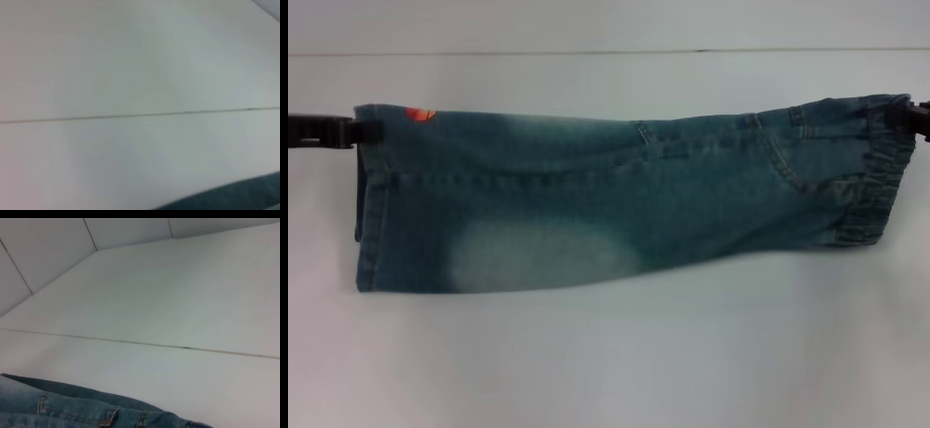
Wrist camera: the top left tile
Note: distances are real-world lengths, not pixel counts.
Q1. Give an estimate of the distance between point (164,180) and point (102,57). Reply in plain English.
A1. Roughly 23.6 centimeters in a straight line.

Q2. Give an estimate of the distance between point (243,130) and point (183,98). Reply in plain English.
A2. Roughly 10.4 centimeters in a straight line.

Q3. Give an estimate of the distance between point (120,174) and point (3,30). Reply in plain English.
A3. Roughly 28.4 centimeters in a straight line.

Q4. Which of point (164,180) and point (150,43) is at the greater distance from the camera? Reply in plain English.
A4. Point (150,43), I'd say.

